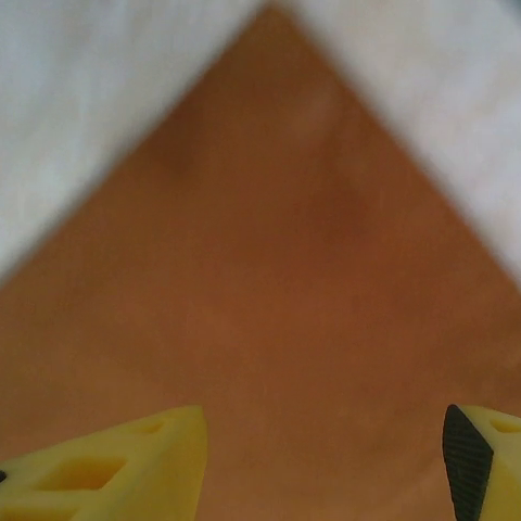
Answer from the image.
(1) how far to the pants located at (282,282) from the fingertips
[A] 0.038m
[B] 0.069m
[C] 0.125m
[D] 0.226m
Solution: B
